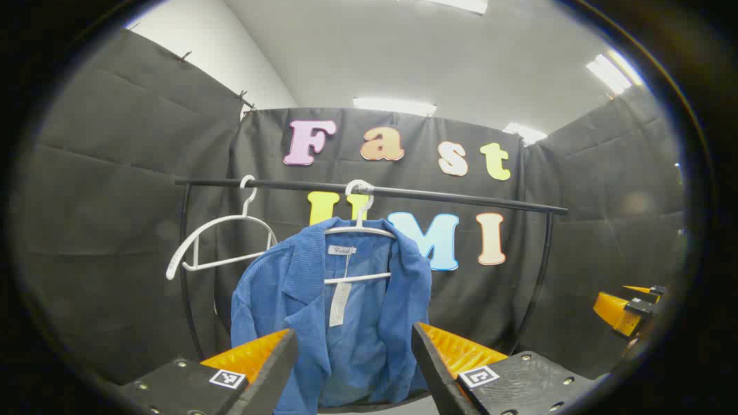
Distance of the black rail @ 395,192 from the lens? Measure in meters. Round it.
Roughly 0.41m from the viewpoint.
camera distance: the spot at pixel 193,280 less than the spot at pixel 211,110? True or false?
True.
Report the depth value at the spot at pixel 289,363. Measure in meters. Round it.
It's 0.11m away.
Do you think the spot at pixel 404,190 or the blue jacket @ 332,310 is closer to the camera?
The blue jacket @ 332,310 sits closer.
